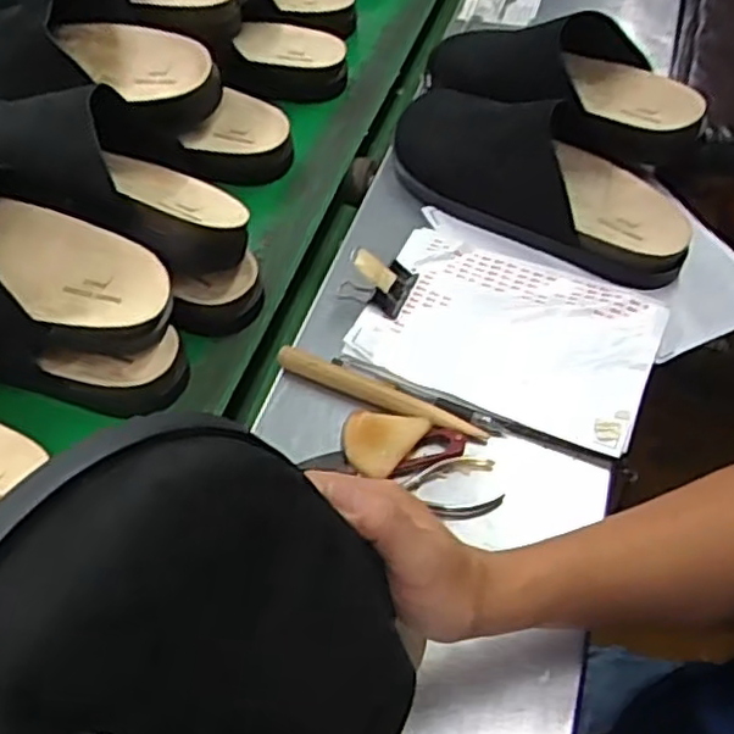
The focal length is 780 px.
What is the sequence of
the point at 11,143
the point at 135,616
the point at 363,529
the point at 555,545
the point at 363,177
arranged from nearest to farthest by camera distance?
the point at 135,616 → the point at 363,529 → the point at 555,545 → the point at 11,143 → the point at 363,177

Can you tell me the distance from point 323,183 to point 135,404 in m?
0.301

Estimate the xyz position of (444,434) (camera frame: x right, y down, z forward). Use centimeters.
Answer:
(5.4, 4.7, 54.2)

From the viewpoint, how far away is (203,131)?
720 mm

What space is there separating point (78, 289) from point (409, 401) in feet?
0.809

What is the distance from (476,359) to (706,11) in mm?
527

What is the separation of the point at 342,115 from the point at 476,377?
0.364 m

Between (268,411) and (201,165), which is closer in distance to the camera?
(268,411)

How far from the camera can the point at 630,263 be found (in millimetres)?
617

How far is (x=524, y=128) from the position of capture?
2.168ft

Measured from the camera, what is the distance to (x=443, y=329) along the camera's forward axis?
59.6 centimetres

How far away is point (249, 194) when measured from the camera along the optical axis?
0.731 meters

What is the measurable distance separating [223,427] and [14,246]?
35.8 centimetres

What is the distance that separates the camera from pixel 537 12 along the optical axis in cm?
89.6

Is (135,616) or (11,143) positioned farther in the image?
(11,143)

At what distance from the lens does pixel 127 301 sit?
1.815 ft

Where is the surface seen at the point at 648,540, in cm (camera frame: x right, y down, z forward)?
(14.9, 9.2, 41.5)

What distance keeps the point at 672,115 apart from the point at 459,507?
1.303 ft

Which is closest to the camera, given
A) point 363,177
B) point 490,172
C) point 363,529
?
point 363,529

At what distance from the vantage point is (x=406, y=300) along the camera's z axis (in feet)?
1.993

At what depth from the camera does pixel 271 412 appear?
22.23 inches

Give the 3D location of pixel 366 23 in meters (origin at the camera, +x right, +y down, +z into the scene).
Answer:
(-0.001, -0.395, 0.903)

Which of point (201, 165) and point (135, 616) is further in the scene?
point (201, 165)
